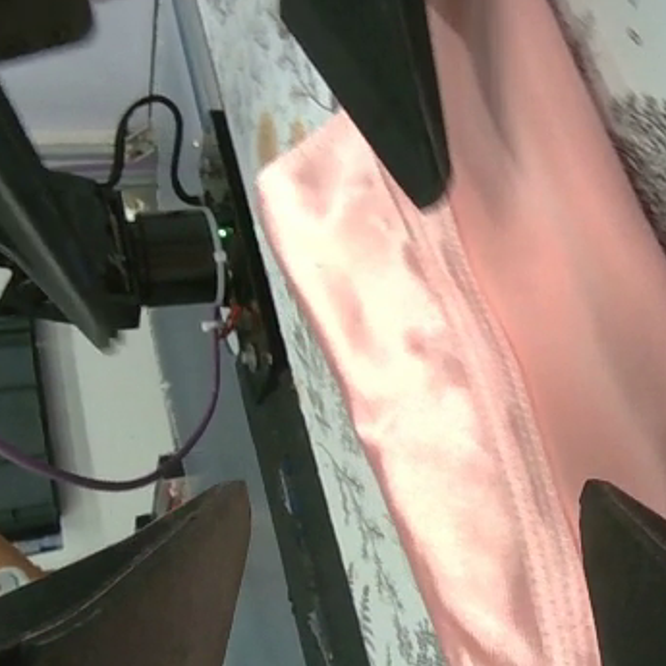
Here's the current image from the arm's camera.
Would the gripper have to move left or right to meet the cloth @ 520,348? Tell me briefly.
The answer is right.
depth of the cloth @ 520,348
I need it in millimeters. Tell me briefly.
Depth: 204 mm.
